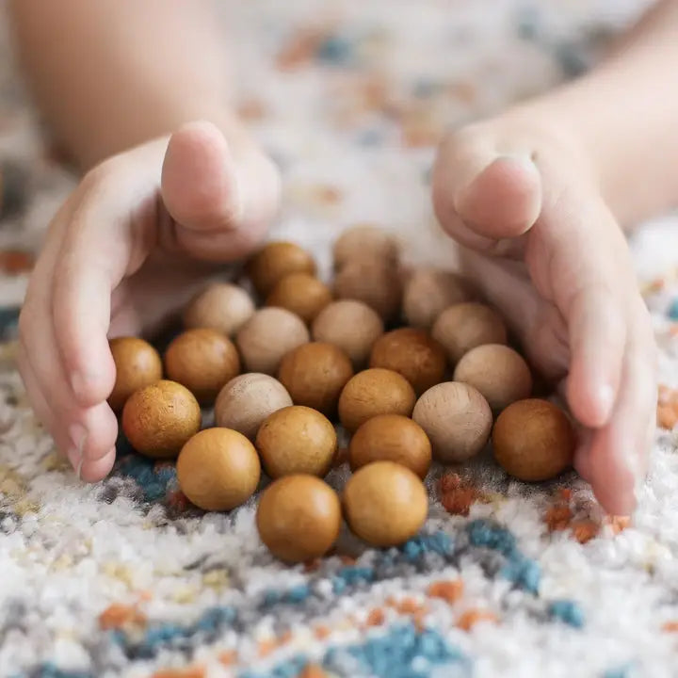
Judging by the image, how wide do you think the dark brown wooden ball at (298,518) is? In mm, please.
roughly 18 mm
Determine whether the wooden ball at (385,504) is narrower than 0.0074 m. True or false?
false
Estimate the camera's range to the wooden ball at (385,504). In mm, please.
About 302 mm.
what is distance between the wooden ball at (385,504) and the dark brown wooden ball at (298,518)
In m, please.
They're about 0.018 m apart.
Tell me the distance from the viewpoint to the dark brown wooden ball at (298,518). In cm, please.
29.9 cm from the camera.
